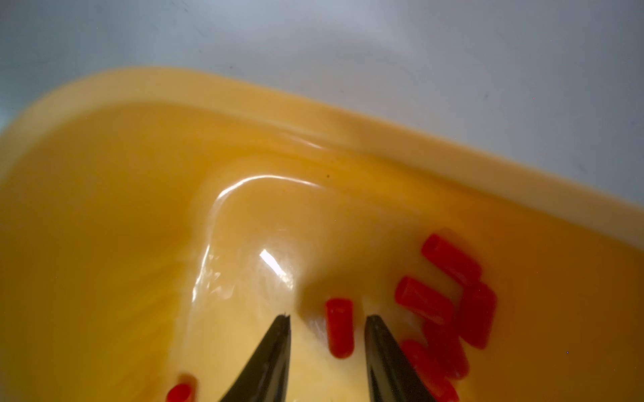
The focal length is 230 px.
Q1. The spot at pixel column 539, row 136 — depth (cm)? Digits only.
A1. 9.1

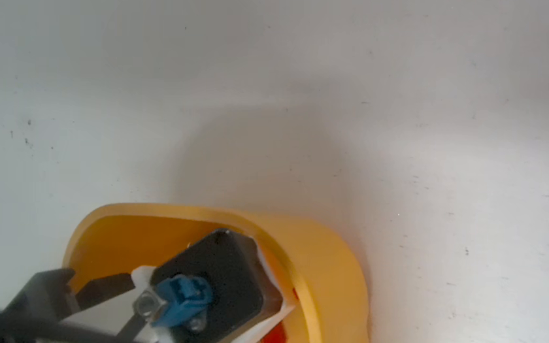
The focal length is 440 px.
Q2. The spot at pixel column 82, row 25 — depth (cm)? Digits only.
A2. 34.3

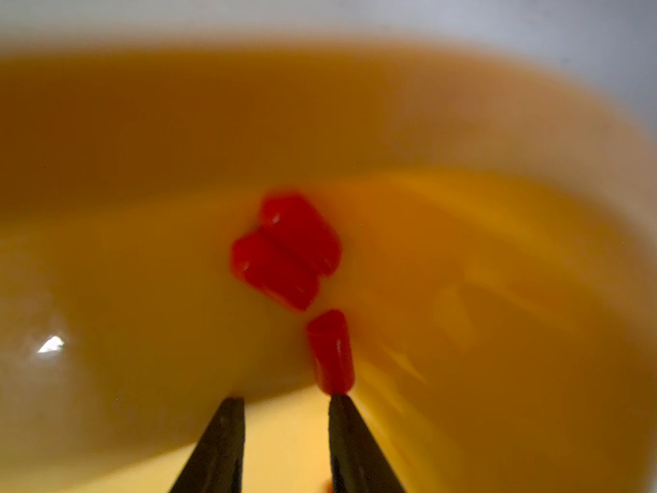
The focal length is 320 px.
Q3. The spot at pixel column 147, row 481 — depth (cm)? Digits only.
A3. 9.3

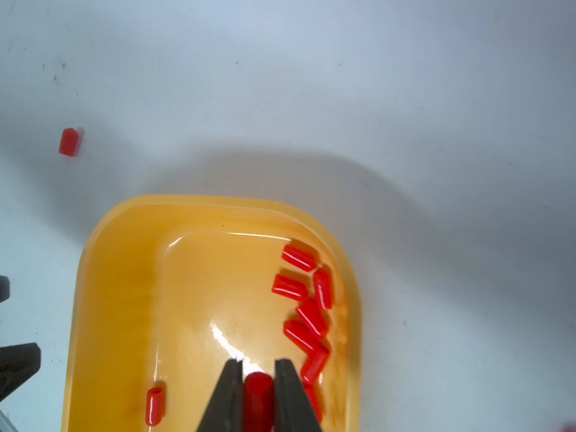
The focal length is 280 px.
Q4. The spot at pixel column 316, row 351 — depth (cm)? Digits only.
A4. 18.6

